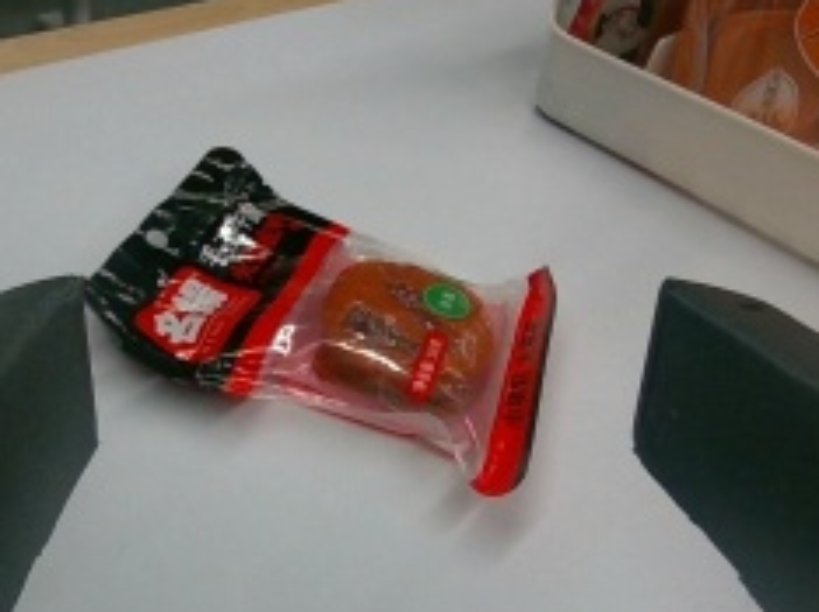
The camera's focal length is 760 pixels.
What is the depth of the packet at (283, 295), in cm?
26.1
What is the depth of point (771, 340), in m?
0.086
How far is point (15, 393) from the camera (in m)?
0.079
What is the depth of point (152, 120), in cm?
36.0
